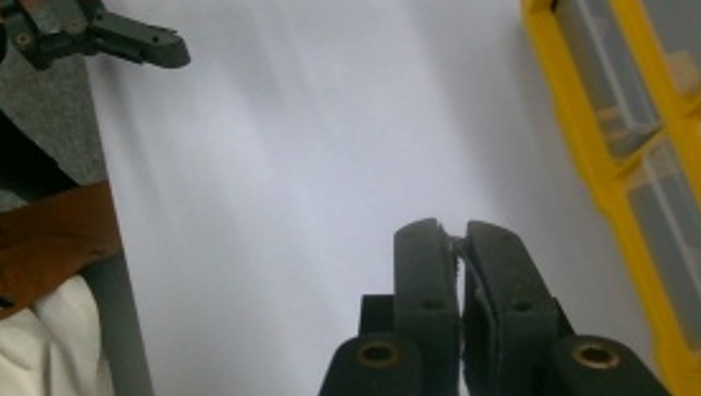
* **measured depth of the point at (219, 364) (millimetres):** 351
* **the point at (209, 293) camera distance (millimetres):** 363
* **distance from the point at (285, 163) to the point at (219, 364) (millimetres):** 137
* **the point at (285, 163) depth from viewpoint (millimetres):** 380
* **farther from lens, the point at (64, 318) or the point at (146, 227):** point at (64, 318)
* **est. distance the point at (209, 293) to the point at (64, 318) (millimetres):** 181
